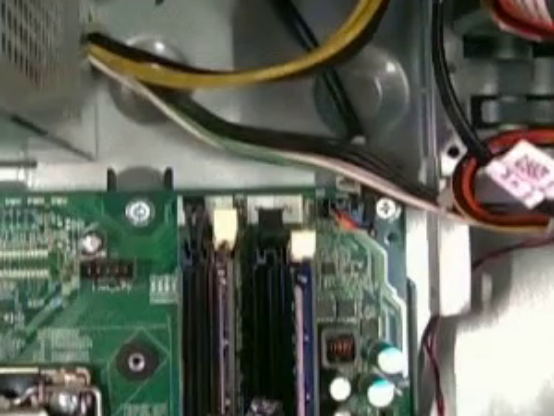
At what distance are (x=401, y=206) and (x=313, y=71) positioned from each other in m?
0.060

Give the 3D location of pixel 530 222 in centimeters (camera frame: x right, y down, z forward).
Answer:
(6.7, 0.4, 20.5)

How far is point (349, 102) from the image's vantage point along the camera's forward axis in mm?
229

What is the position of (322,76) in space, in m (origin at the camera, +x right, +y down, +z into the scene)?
(0.014, -0.041, 0.229)

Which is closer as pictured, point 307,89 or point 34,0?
point 34,0

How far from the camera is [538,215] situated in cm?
20.5

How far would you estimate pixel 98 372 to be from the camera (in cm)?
21.1

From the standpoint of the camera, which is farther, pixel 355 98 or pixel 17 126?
pixel 355 98

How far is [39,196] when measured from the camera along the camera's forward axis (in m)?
0.207

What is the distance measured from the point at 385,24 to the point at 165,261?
0.101 m

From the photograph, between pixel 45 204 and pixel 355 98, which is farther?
pixel 355 98

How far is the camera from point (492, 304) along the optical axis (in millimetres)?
245

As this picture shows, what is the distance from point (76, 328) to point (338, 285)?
0.078m

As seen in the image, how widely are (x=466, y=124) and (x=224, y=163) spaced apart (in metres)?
0.083

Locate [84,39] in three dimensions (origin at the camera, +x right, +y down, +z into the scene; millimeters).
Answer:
(-51, -45, 188)

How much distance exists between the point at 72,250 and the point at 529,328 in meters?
0.147

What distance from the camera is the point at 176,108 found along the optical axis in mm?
204

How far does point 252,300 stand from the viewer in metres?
0.210

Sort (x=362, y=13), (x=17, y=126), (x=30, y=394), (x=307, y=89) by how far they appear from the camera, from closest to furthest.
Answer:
(x=17, y=126) → (x=362, y=13) → (x=30, y=394) → (x=307, y=89)

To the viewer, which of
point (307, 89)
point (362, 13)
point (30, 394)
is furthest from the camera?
point (307, 89)

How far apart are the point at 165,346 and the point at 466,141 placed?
0.341 ft

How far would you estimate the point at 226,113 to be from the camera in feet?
0.732

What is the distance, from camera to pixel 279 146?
21.4 cm
